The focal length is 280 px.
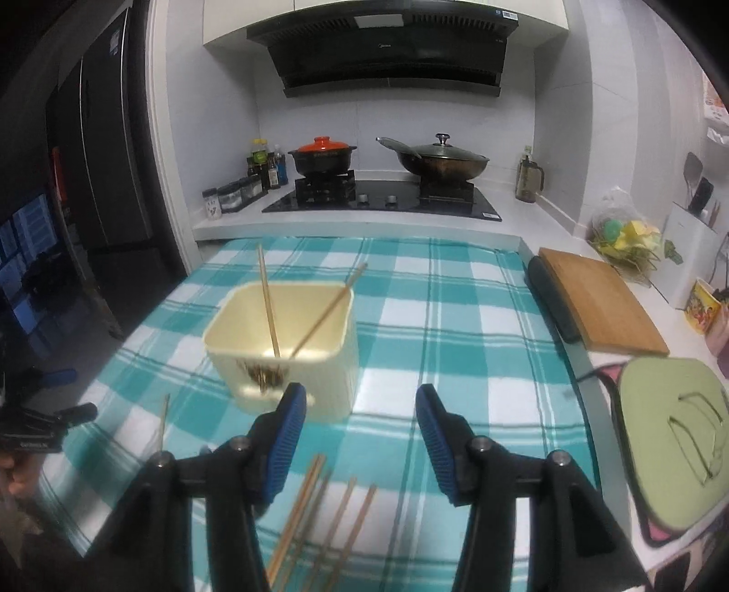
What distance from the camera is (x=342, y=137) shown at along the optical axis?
1073 millimetres

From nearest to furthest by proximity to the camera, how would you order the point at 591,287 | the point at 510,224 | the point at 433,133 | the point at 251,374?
the point at 251,374 < the point at 591,287 < the point at 510,224 < the point at 433,133

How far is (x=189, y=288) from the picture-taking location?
61.1 cm

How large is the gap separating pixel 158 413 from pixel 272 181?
1103 mm

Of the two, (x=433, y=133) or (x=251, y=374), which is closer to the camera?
(x=251, y=374)

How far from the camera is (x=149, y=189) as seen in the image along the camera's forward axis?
0.667 meters

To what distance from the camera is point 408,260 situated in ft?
2.114

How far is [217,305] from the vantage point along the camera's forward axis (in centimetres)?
54.4

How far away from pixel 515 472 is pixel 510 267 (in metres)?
0.667

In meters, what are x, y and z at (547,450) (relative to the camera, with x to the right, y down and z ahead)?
(0.237, 0.171, 0.263)

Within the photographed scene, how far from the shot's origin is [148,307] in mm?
1065

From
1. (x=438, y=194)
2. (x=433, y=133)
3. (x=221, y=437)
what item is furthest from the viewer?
(x=433, y=133)

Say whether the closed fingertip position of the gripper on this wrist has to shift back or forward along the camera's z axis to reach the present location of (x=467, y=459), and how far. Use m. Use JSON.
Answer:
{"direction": "back", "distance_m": 0.057}

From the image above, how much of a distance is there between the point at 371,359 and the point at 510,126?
1167 mm

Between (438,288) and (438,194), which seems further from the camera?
(438,194)

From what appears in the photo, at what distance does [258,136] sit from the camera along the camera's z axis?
108.7 cm

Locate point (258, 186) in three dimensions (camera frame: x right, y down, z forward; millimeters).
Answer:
(-422, -534, 1027)

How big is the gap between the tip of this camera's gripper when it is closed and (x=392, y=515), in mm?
204

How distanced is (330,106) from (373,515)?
1362 mm

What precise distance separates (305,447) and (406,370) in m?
0.177

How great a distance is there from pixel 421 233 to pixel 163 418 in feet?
2.277

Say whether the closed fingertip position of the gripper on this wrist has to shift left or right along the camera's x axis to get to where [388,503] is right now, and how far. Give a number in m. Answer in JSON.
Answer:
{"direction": "right", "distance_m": 0.030}

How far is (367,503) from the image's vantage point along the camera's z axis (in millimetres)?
248

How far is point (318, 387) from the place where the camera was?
27.8cm

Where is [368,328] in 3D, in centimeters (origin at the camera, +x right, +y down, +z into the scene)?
(1.5, 2.2, 46.9)

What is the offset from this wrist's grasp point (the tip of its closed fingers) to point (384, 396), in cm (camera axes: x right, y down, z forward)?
(3.3, 7.2, 23.1)

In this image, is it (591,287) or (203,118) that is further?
(203,118)
